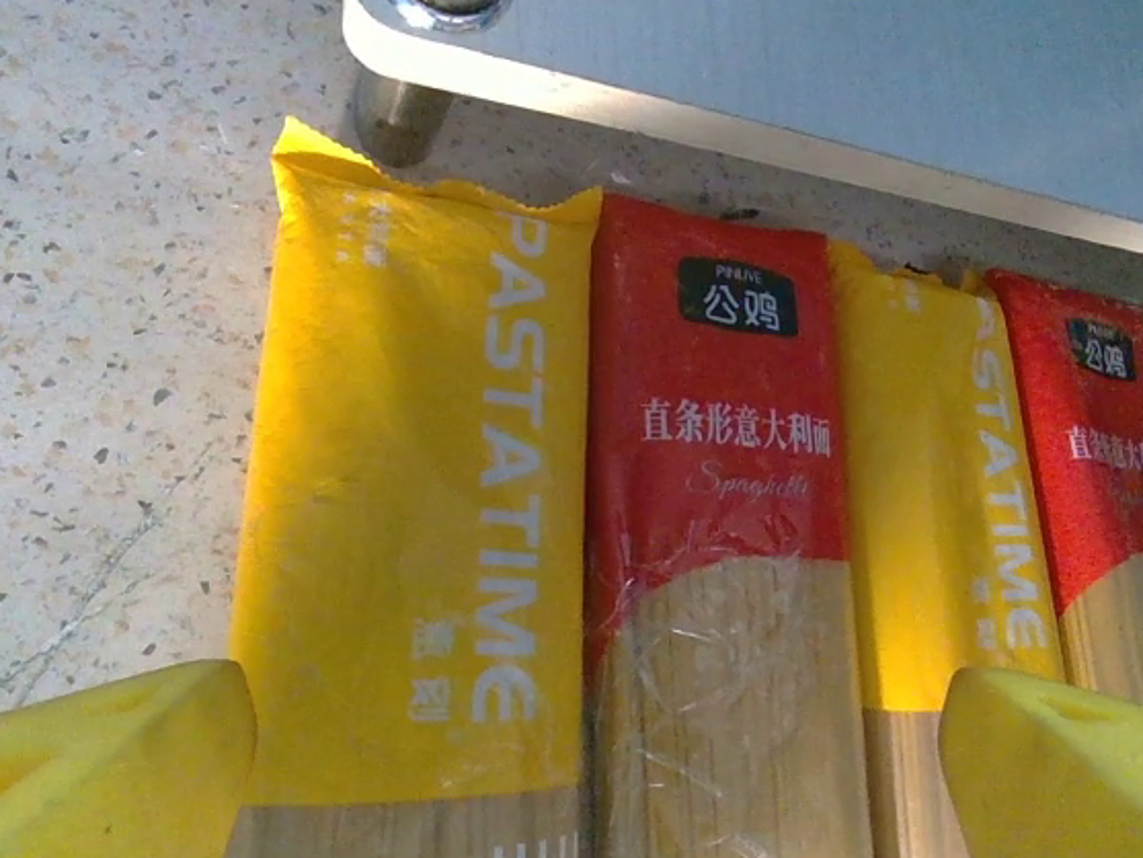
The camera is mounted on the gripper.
Q1. How wide is the yellow pack @ [407, 627], for grasping purposes in mm?
A1. 79 millimeters

Q2. Compute the real length of the yellow pack @ [407, 627]. Report lengths in mm.
A2. 145 millimeters

Q3. From where this photo was taken, how far away is the yellow pack @ [407, 627] in mm?
A3. 177 millimeters

